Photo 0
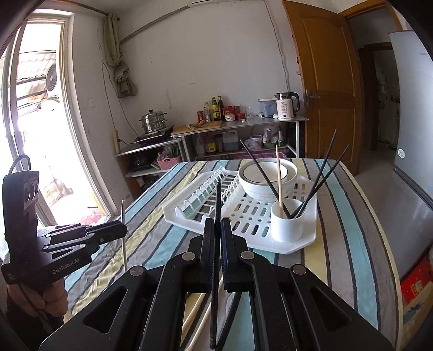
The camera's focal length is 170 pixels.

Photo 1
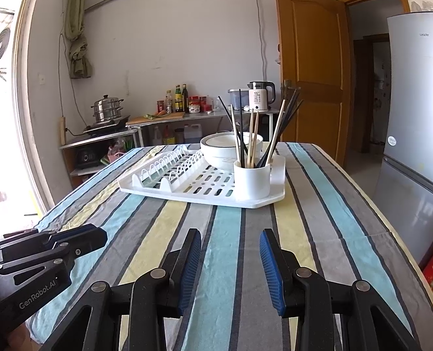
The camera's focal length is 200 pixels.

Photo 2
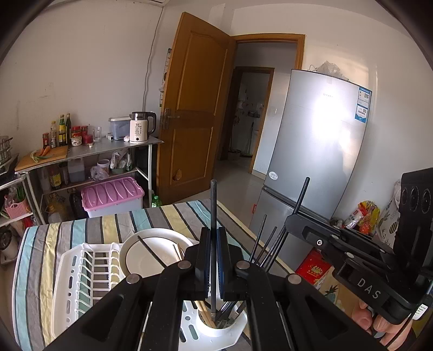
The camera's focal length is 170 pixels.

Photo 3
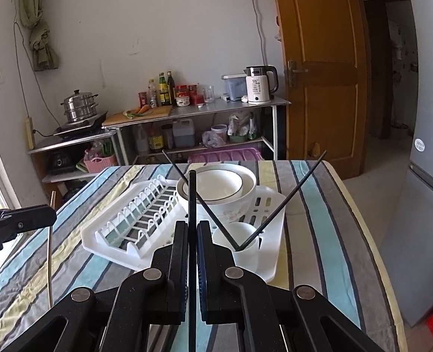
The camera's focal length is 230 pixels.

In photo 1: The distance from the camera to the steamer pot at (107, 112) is 4.6 ft.
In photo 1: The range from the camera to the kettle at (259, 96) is 4.6 ft.
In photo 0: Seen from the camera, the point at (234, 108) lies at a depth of 5.3 ft.
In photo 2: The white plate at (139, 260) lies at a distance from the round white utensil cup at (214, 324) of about 0.6 ft.
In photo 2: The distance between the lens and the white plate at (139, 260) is 0.9 ft.
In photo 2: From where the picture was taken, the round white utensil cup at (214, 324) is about 0.6 ft away.
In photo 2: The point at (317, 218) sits 2.7 ft from the camera.
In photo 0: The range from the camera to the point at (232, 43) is 4.2 ft.
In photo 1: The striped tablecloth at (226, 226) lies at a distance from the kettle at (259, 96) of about 4.3 ft.
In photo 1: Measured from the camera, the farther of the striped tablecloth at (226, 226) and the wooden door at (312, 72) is the wooden door.
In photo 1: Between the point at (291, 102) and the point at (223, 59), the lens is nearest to the point at (291, 102).
